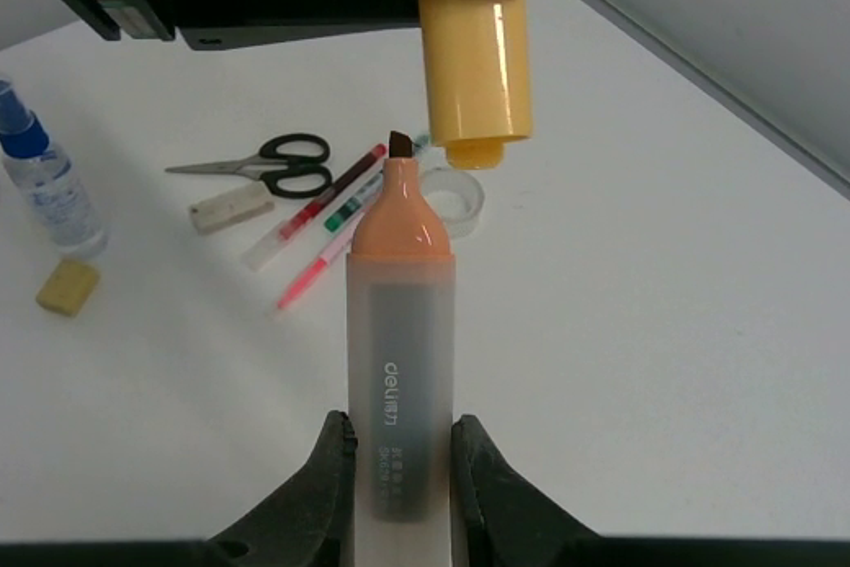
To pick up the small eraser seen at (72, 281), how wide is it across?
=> roughly 2.6 cm
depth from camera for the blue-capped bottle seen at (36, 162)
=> roughly 34.1 cm
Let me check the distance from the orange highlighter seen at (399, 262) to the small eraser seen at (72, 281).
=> roughly 34.0 cm
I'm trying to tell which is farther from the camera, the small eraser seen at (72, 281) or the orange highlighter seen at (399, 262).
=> the small eraser
